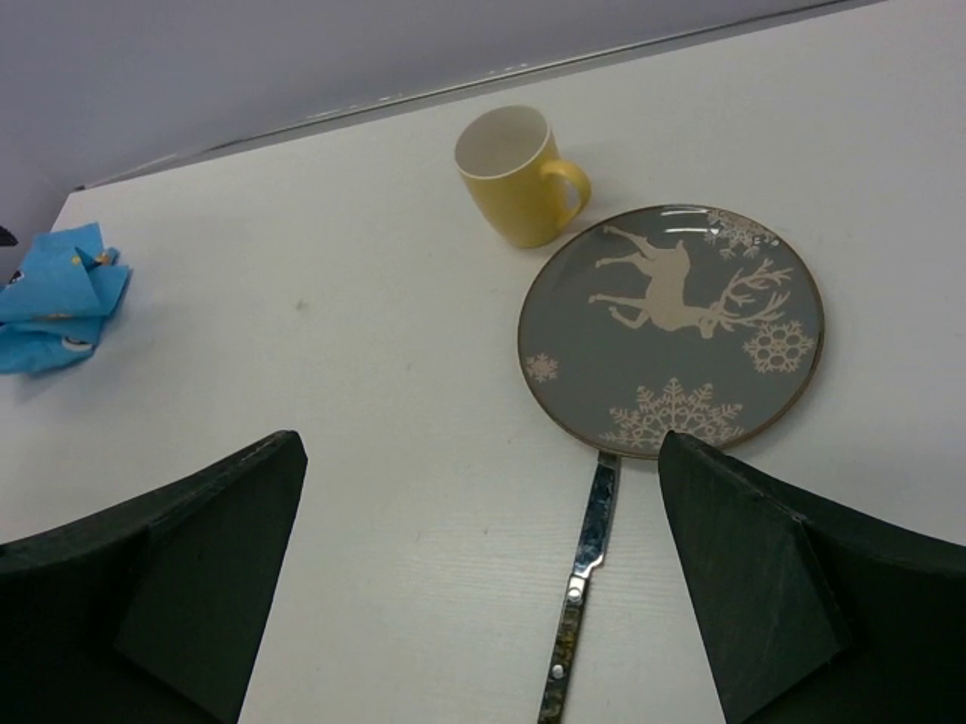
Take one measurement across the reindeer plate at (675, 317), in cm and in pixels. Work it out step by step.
Physical size: about 21.0 cm
Edge pixels: (519, 353), (821, 305)
Size in pixels = sqrt((821 - 519)^2 + (353 - 305)^2) = 306 px
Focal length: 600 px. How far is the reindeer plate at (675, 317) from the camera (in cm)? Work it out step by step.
Depth = focal length * physical size / size in pixels = 600 * 21.0 / 306 = 41.2 cm
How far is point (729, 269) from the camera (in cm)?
43.8
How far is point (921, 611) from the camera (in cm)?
5.8
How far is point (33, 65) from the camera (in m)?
0.69
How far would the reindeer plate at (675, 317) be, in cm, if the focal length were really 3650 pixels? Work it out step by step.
Depth = focal length * physical size / size in pixels = 3650 * 21.0 / 306 = 250.5 cm
